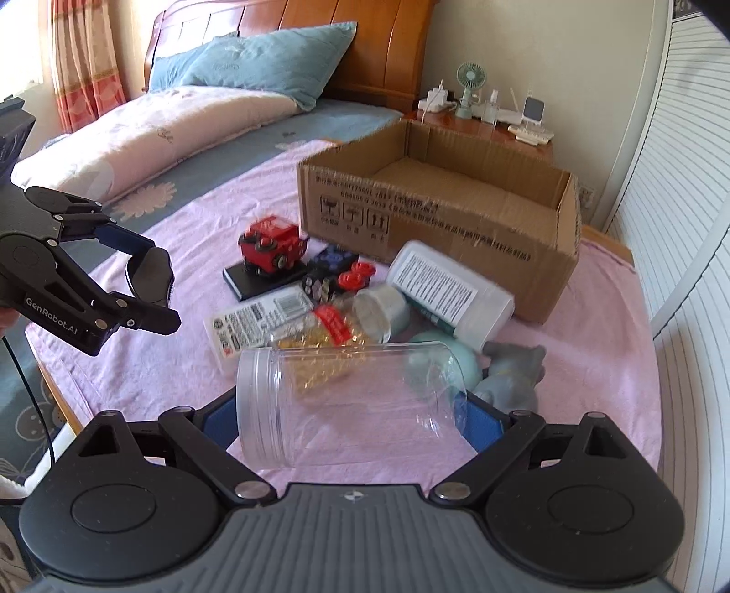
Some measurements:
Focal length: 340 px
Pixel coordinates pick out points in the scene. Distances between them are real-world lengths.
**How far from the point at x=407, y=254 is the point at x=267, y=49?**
45.5 inches.

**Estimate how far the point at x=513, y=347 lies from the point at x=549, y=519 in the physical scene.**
6.8 inches.

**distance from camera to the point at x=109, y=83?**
64.8 inches.

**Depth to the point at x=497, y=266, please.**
9.7 inches.

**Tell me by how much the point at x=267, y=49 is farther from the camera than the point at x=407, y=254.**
26.3 inches.

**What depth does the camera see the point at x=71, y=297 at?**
4.8 inches.

